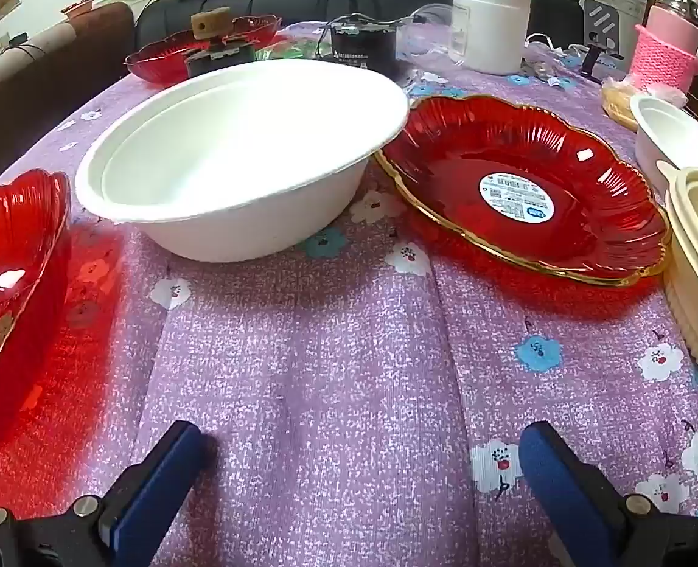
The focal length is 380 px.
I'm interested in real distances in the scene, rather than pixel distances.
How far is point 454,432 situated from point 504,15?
0.390m

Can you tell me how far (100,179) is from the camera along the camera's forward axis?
0.441ft

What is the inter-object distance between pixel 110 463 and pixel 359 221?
14.6 cm

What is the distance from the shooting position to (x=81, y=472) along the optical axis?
97 mm

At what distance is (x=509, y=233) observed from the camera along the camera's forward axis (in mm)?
168

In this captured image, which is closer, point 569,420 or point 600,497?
point 600,497

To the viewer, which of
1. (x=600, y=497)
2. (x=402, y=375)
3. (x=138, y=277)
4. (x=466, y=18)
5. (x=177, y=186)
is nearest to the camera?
(x=600, y=497)

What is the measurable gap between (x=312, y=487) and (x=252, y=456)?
2.1 cm

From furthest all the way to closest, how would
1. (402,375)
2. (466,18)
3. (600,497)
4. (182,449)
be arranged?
(466,18)
(402,375)
(182,449)
(600,497)

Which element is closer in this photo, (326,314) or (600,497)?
(600,497)

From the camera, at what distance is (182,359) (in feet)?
0.422

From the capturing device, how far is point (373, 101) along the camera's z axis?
161mm

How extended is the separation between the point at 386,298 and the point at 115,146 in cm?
15.3

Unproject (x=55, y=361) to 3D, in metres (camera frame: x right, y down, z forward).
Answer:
(-0.133, 0.031, 0.128)

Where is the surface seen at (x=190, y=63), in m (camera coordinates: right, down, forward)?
(-0.129, -0.181, 0.247)

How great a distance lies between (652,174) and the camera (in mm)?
191

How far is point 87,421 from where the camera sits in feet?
0.362

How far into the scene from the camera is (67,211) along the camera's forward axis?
0.126m

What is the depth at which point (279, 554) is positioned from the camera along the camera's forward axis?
0.084 meters

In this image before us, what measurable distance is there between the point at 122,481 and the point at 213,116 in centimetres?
19.5

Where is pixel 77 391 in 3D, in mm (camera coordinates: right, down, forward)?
(-111, 41, 118)

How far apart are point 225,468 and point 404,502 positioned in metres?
0.056

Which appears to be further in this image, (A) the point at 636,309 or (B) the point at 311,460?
(A) the point at 636,309
